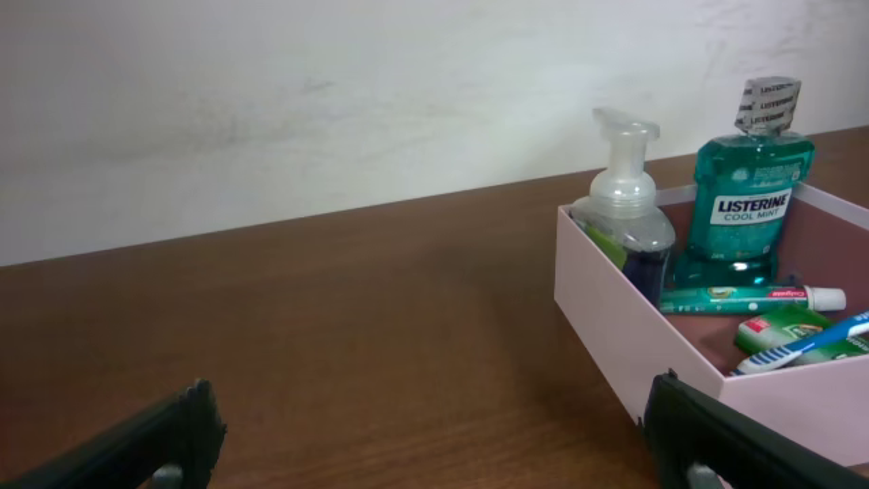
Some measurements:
Measured against the claw, the green packet at (792, 323) lies right.
You point straight at the container at (807, 401) after moving 0.172 metres to the right and 0.081 metres down.
Only counting the approach direction, the green packet at (792, 323) is forward of the fingertip plane by 0.177 metres.
